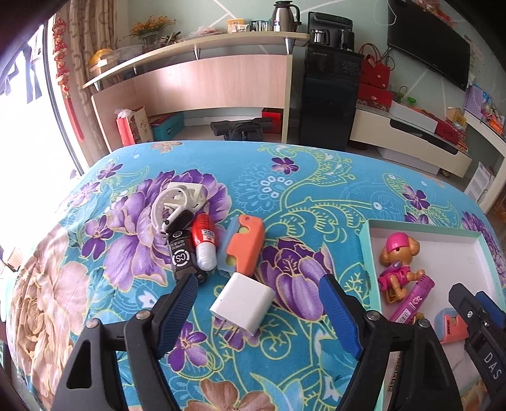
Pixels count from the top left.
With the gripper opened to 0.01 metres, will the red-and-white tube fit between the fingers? Nope.
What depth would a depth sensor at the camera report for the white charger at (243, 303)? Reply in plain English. From the lens, the white charger at (243, 303) is about 0.146 metres away.
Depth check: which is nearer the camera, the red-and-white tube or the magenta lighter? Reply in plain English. When the red-and-white tube and the magenta lighter are compared by distance to the camera, the closer is the magenta lighter.
